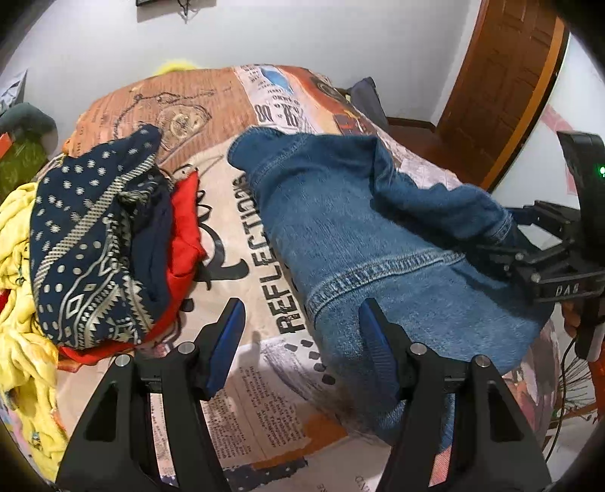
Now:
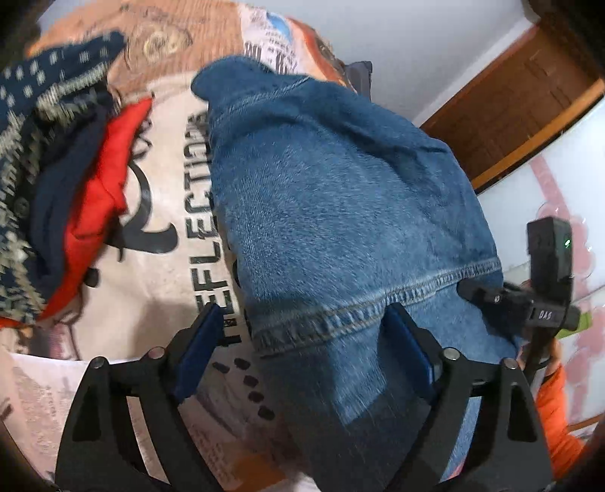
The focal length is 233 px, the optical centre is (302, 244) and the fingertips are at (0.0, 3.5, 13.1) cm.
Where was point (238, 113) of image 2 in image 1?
[267, 175]
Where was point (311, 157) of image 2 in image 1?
[320, 190]
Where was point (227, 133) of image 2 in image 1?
[264, 190]
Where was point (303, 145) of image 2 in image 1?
[314, 184]
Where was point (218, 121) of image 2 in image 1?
[256, 183]
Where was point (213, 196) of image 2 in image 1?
[267, 234]
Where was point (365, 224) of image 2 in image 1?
[366, 223]
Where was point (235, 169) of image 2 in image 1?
[274, 211]
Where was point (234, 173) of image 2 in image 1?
[274, 214]
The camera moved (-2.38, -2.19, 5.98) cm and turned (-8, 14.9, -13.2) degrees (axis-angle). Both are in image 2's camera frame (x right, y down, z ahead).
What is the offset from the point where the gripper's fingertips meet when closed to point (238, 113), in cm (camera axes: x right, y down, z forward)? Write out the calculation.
Same point in image 1: (267, 175)
Lens distortion: too large to triangulate
Depth by eye ≈ 12.4 cm
Right of the camera ≈ -4.0 cm
Down from the camera ≈ -8.1 cm
From the fingertips = (right, down, depth) - fingertips = (-4.0, -8.1, 12.4) - (0.0, 3.5, 13.1) = (-4.0, -11.6, -0.7) cm
Between the fingers? no
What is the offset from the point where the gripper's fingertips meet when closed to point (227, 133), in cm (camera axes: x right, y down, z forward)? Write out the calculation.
Same point in image 1: (264, 190)
Lens distortion: too large to triangulate
Depth by eye ≈ 12.8 cm
Right of the camera ≈ -4.7 cm
Down from the camera ≈ -6.9 cm
From the fingertips = (right, down, depth) - fingertips = (-4.7, -6.9, 12.8) - (0.0, 3.5, 13.1) = (-4.7, -10.4, -0.3) cm
Between the fingers? no
